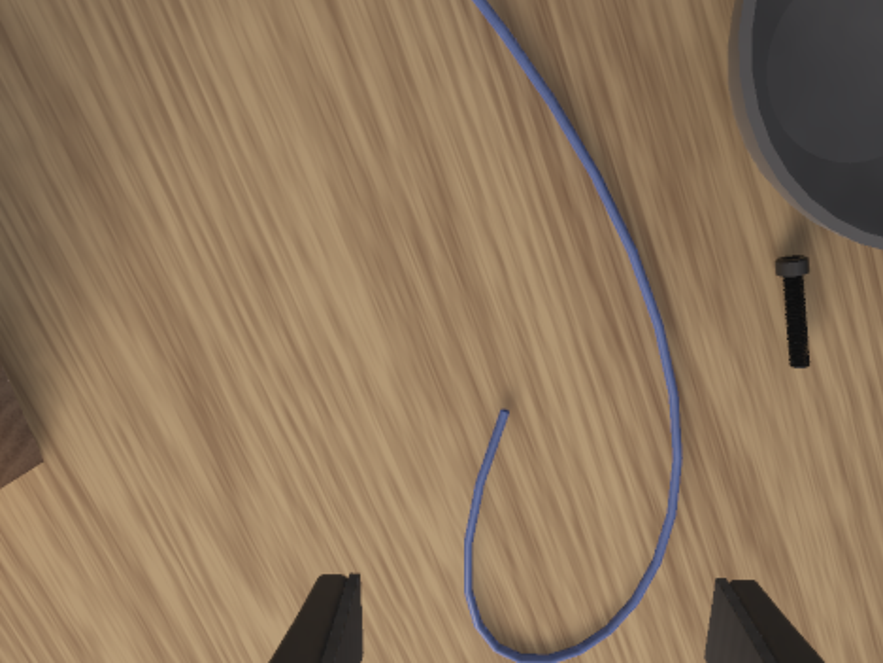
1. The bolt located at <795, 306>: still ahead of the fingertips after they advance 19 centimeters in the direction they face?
no
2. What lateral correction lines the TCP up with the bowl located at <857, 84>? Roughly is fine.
4 inches right
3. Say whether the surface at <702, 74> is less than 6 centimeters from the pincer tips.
no
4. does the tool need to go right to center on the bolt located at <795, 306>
yes
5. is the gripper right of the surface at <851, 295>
no
